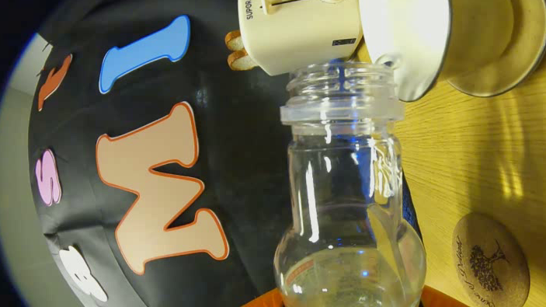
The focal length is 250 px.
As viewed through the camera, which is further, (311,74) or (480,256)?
(480,256)

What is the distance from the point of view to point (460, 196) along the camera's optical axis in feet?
0.459

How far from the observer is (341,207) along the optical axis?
0.239 feet

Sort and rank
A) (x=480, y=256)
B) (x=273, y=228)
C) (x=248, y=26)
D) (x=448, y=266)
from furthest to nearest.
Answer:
(x=273, y=228), (x=248, y=26), (x=448, y=266), (x=480, y=256)

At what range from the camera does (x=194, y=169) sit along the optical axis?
49.8 centimetres

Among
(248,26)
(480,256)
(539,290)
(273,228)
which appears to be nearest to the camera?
(539,290)

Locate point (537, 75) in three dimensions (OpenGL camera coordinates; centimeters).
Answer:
(10.2, 4.5, -5.4)

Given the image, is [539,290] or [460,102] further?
[460,102]

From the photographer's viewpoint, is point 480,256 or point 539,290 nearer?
point 539,290

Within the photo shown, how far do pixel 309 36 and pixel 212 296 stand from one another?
1.987ft

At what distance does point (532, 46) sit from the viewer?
4.4 cm

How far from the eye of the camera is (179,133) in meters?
0.499

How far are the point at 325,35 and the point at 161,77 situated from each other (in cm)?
40.6

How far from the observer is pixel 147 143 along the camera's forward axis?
1.647 ft

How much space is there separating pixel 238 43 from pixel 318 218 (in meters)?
0.335

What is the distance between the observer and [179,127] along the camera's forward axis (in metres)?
0.499

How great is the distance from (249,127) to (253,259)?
0.307 metres

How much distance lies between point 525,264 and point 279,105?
0.468m

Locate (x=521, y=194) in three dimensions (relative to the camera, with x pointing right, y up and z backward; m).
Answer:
(0.120, -0.020, -0.075)

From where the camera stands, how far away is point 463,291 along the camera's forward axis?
144 millimetres

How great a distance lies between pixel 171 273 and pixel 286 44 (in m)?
0.569

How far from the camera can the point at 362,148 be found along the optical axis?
0.229 ft

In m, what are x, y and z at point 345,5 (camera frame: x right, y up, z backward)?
(0.062, 0.193, -0.227)
